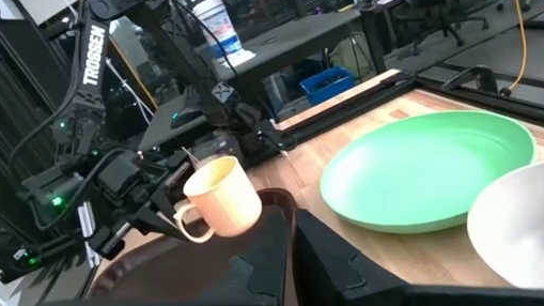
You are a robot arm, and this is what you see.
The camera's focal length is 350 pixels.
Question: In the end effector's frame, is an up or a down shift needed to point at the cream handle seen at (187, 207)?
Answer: Down

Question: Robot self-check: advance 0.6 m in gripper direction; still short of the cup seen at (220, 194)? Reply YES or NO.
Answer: NO

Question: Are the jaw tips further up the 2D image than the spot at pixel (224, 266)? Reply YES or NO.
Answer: YES

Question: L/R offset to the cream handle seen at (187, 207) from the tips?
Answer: Left: 0.102 m

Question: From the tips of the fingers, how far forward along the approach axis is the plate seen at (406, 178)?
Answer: About 0.340 m

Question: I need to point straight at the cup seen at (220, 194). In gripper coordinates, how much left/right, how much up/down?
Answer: Left: 0.054 m / down: 0.145 m

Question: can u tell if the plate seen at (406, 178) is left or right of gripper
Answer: Right

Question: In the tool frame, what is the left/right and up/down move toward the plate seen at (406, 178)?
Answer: Right: 0.199 m / down: 0.129 m

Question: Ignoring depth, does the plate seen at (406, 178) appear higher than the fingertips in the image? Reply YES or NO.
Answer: YES

